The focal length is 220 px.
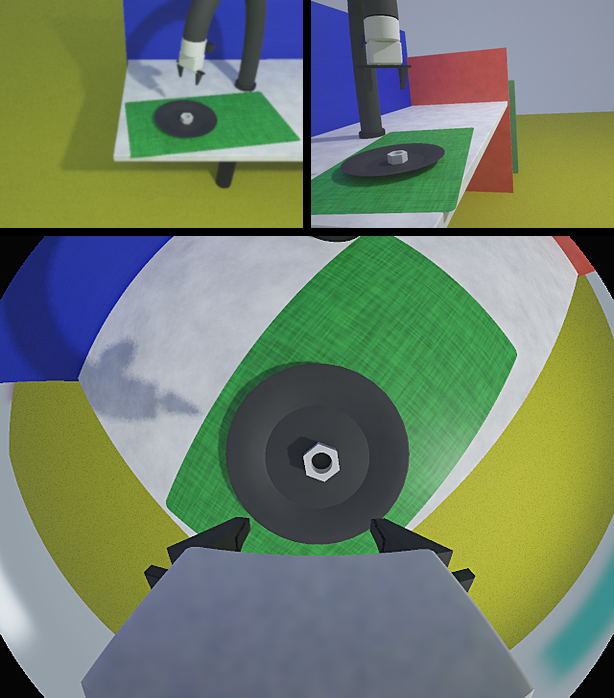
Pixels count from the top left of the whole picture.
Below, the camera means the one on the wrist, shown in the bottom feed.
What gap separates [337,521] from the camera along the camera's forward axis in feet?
0.91

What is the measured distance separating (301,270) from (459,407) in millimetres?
288

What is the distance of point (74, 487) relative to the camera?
1105 mm

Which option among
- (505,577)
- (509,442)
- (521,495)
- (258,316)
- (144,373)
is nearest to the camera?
(258,316)

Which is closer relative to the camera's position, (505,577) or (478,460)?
(478,460)

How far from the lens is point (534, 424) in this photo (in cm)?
78.6

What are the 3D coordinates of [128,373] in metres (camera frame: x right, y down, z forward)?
(-0.303, -0.157, 0.256)

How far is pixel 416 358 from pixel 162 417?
0.37 metres

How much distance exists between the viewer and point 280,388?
0.24m

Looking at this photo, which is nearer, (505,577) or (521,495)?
(521,495)

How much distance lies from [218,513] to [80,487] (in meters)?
1.94

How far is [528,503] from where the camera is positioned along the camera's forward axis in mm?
902

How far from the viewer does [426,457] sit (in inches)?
10.28

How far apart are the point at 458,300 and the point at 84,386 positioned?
0.71 metres

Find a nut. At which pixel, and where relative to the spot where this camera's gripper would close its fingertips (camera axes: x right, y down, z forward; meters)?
(320, 472), offset (0.014, -0.023, 0.149)

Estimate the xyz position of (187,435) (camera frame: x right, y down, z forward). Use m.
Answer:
(-0.171, -0.044, 0.275)

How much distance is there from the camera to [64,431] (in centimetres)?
99.3

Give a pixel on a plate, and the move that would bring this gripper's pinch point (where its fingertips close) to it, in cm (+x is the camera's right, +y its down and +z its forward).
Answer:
(294, 429), offset (-1.6, -7.5, 15.3)

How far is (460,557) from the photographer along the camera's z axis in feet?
3.30
